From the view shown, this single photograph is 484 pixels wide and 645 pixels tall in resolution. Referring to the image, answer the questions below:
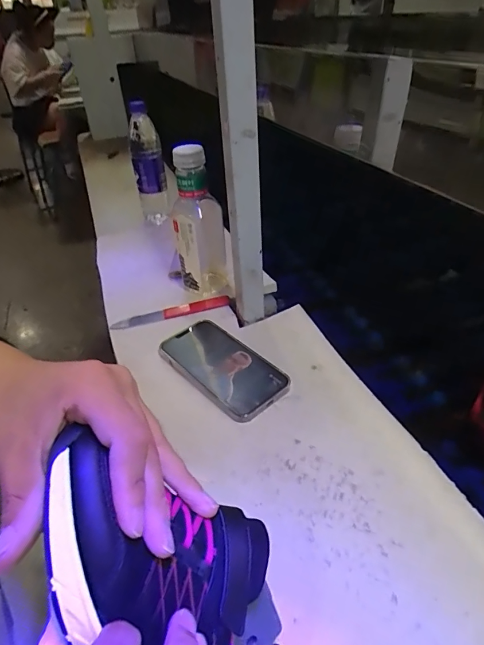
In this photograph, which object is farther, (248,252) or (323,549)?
(248,252)

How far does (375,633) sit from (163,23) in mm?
1343

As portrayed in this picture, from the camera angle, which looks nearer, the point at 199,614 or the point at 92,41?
the point at 199,614

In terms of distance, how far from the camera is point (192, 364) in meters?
0.49

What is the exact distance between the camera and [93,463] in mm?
218

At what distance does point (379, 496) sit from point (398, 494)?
1.6 centimetres

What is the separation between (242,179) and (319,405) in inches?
10.24

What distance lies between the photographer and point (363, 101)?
0.52 m

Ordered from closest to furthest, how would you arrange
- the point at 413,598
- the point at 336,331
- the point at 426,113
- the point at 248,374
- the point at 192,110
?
the point at 413,598
the point at 248,374
the point at 336,331
the point at 426,113
the point at 192,110

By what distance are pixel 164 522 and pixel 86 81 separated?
1.77 m

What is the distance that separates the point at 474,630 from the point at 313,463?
6.35 inches

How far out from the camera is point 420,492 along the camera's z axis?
0.36 metres

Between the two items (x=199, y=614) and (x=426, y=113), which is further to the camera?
(x=426, y=113)

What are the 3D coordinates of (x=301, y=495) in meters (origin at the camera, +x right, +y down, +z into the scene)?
(0.053, 0.152, 0.363)

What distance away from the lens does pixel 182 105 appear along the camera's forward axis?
1404mm

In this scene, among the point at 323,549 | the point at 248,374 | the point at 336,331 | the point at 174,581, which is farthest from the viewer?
the point at 336,331

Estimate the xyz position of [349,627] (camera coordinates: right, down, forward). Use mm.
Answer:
(74, 211, 287)

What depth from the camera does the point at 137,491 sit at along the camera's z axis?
0.702 ft

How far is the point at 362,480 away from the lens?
37.5cm

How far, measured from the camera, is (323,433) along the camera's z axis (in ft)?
1.38

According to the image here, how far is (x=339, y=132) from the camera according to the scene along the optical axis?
1.938ft

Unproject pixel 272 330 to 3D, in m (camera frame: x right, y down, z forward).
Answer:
(0.040, 0.010, 0.547)

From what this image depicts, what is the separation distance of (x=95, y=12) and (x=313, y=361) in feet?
5.24
